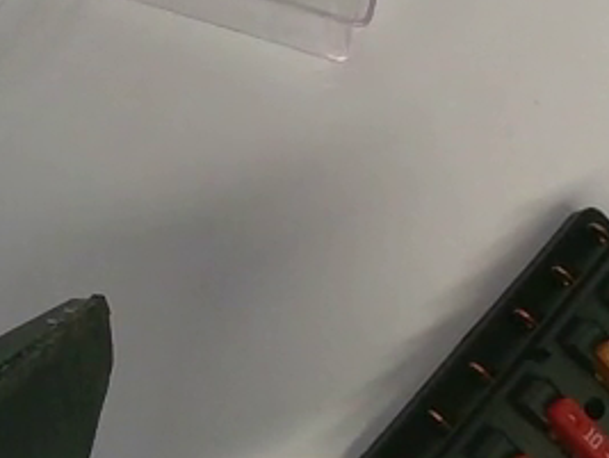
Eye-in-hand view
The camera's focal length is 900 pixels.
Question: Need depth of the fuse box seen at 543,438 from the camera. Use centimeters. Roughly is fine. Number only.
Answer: 19

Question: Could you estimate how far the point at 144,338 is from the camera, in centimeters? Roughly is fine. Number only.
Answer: 21

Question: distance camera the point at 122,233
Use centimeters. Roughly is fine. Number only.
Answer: 21

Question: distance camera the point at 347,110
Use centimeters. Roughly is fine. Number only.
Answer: 23

